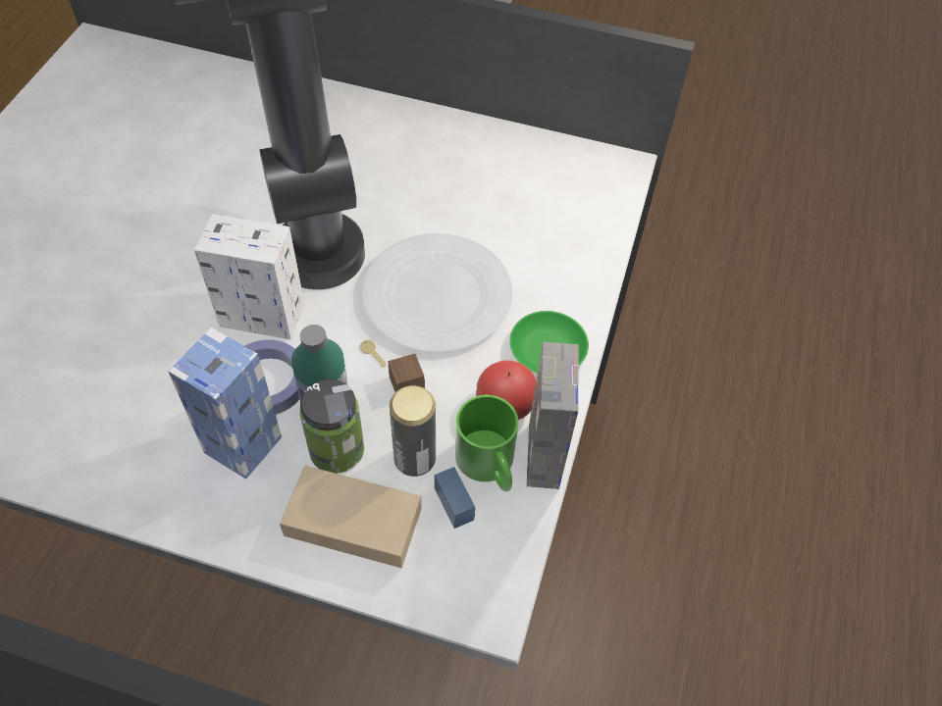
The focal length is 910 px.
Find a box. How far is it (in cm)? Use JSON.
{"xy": [227, 401], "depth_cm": 99.2}
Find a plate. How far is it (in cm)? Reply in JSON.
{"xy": [437, 292], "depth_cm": 129.4}
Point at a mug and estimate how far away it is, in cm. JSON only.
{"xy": [487, 429], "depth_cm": 116.7}
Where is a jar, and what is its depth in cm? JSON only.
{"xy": [332, 426], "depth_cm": 103.6}
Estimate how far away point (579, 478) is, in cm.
199.5
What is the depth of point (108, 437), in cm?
115.1
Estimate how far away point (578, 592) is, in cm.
184.8
